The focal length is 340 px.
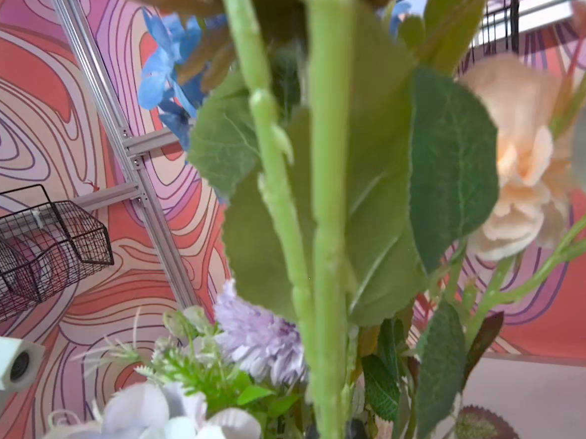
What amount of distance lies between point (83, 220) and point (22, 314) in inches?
7.43

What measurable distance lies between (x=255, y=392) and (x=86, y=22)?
3.006 feet

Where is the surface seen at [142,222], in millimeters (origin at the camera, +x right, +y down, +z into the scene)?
(-358, 11, 875)

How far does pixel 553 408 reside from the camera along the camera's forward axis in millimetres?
382

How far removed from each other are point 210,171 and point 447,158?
79 millimetres

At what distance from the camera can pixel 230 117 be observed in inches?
5.02

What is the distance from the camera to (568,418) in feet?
1.19

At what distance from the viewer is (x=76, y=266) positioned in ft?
2.37

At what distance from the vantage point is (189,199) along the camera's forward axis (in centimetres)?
82.9

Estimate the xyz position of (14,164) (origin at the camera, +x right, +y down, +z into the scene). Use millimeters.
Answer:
(-503, -91, 698)

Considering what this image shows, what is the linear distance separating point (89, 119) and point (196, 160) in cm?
81.7

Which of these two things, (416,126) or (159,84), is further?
(159,84)

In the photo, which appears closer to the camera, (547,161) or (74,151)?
(547,161)

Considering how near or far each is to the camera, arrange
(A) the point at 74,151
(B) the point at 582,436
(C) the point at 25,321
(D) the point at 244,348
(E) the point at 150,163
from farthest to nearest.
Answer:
(E) the point at 150,163 → (A) the point at 74,151 → (C) the point at 25,321 → (B) the point at 582,436 → (D) the point at 244,348

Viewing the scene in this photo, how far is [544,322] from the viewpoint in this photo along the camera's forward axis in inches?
18.45

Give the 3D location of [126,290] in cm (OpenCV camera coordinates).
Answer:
(-37.7, 15.9, 82.5)

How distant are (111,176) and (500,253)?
0.88m

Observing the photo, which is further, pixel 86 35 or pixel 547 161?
pixel 86 35

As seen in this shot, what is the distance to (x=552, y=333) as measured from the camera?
1.529 feet

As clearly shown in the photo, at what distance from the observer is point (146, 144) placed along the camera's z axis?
0.81m

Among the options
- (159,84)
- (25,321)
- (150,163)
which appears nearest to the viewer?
(159,84)

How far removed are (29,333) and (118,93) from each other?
0.49 metres

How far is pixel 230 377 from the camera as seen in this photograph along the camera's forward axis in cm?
13.0
